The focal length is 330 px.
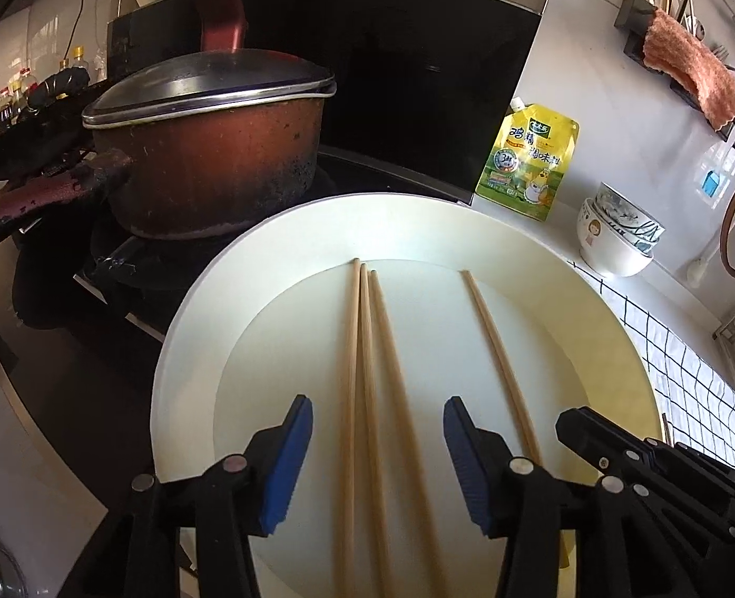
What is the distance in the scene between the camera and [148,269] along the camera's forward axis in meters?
0.195

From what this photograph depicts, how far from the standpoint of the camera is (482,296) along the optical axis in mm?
255

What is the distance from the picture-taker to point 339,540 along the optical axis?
12.2 cm

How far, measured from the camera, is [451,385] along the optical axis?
0.195 meters

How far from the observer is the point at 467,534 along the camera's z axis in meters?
0.131

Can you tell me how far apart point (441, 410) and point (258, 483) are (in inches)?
5.32

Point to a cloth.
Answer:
[690,84]

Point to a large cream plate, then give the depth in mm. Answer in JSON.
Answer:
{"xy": [195, 337], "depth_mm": 139}

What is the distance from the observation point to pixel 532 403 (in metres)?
0.195

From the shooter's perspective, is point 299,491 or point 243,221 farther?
point 243,221

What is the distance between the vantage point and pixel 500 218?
422 millimetres

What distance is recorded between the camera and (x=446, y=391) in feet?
0.627

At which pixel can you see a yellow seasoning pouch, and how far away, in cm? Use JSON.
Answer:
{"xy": [529, 161], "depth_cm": 41.0}

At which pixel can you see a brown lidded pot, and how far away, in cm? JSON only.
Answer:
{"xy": [205, 153], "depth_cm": 14.9}

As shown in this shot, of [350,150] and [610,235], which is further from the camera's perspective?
[350,150]

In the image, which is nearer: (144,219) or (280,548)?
(280,548)

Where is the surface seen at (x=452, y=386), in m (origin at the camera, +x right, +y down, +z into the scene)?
(0.054, 0.055, 0.194)

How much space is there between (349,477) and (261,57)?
0.269 metres

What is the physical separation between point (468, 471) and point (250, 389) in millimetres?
130

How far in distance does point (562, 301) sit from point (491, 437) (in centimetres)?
19.0

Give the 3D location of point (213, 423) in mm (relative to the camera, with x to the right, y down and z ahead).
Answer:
(-84, 65, 151)
